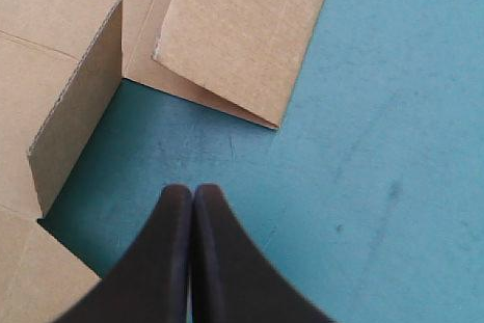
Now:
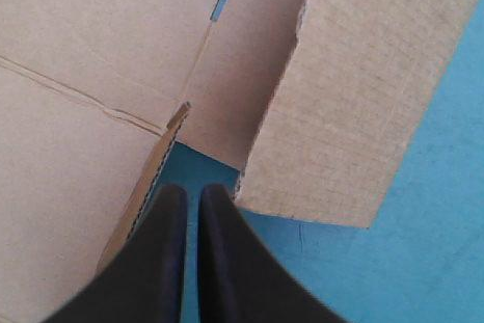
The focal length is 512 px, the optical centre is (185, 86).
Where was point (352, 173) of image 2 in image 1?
[252, 69]
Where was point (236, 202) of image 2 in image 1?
[155, 57]
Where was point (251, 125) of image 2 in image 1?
hidden
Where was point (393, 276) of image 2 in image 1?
[303, 169]
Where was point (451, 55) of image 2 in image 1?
out of view
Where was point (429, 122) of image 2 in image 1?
[318, 50]
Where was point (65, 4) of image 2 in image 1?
out of view
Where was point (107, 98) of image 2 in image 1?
[77, 53]
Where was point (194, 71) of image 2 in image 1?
[142, 28]
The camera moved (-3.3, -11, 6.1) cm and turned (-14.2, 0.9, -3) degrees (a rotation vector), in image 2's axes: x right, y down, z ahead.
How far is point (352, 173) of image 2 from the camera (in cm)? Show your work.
Same point in image 1: (252, 69)
Lens distortion: small
Without the rotation = (252, 69) rotated by (14.2, -0.9, 3) degrees = (251, -58)
Disparity in y = -58 − 173 = -231 px
Pixels from centre = -58 − 86 = -144 px
Depth = (focal length × move down − pixels from centre × move ahead) / disparity = (512 × (-11) − (-144) × 6.1) / (-231) = (-5632 − (-878.4)) / (-231) = -4753.6 / (-231) = 20.6 cm
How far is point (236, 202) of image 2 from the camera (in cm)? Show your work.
Same point in image 1: (155, 57)
Lens distortion: small
Without the rotation = (155, 57) rotated by (14.2, -0.9, 3) degrees = (150, -77)
Disparity in y = -77 − 202 = -279 px
Pixels from centre = -77 − 86 = -163 px
Depth = (focal length × move down − pixels from centre × move ahead) / disparity = (512 × (-11) − (-163) × 6.1) / (-279) = (-5632 − (-994.3)) / (-279) = -4637.7 / (-279) = 16.6 cm
